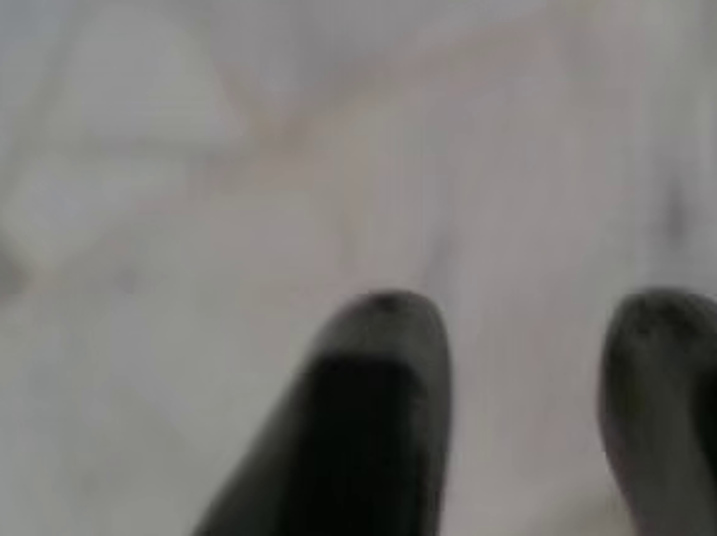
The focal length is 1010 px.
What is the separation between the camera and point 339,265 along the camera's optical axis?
789 mm

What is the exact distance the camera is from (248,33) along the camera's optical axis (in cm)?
85.0

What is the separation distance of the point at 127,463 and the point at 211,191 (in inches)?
9.24

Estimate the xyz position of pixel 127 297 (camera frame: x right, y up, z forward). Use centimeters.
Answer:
(-19.0, -2.6, 86.2)

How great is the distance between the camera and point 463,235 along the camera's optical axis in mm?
733

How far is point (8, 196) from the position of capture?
886 mm

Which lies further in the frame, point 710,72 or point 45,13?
point 45,13

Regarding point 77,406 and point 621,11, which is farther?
point 77,406

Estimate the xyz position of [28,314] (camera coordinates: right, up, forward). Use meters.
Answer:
(-0.275, -0.041, 0.879)

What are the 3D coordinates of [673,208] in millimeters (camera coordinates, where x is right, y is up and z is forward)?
(222, 40, 685)

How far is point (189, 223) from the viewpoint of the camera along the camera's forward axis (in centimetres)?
85.1

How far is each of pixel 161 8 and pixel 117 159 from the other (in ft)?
0.44

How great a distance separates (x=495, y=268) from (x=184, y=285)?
0.28 meters

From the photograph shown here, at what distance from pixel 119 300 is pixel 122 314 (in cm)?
1.3

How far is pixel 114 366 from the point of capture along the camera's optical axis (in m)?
0.86

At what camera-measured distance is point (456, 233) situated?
0.74 m

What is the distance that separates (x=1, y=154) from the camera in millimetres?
889

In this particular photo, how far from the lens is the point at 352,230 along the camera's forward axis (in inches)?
30.94

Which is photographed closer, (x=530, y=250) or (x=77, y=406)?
(x=530, y=250)

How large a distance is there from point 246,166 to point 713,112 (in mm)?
375

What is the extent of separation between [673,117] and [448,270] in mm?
195
